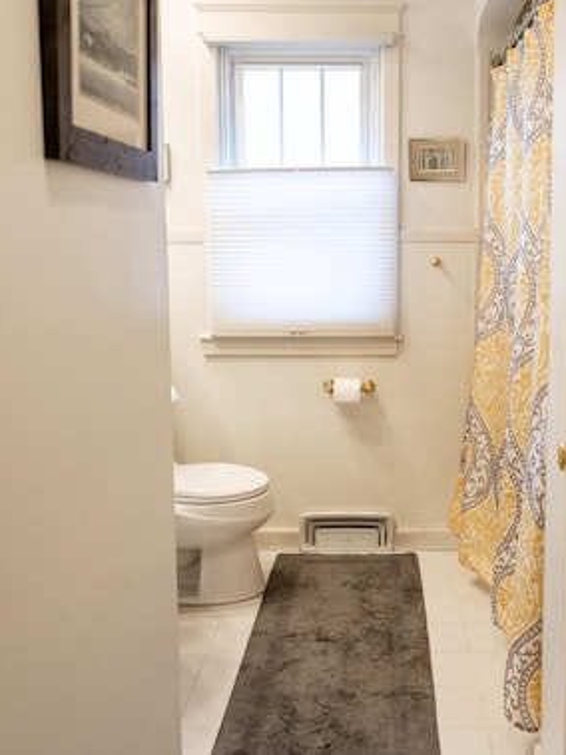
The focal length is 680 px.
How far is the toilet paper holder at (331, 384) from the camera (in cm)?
287.9
